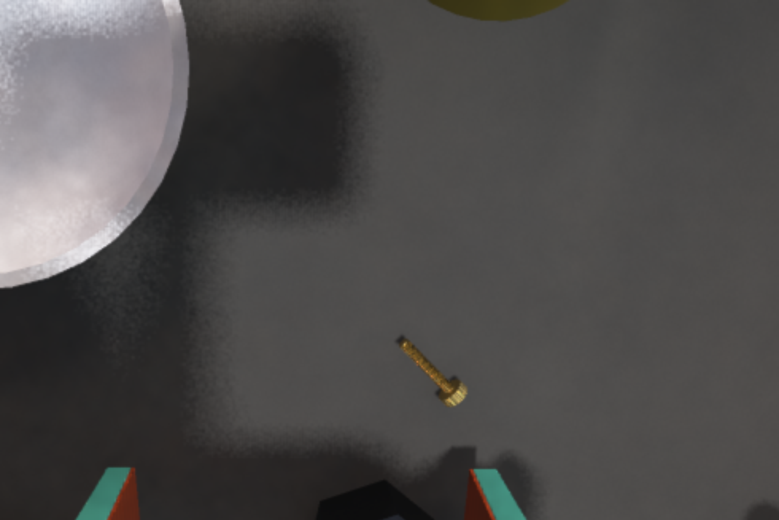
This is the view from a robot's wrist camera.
left or right from the fingertips to the bolt located at <447, 387>: right
wrist-cam gripper alignment to the surface at <724, 213>: 10.8 cm right; 6.7 cm up
the surface at <614, 441> horizontal side vs hand: right
depth at the bolt located at <447, 387>: 14.6 cm
approach-axis distance from the jaw tips to the surface at <614, 441>: 1.4 cm
fingertip advance needed to reach the surface at <724, 213>: 2.3 cm
gripper line to the surface at <458, 511>, vertical (wrist cam): 1.3 cm down
required vertical gripper shift to the bolt located at <447, 387>, wrist frame: 2.5 cm up
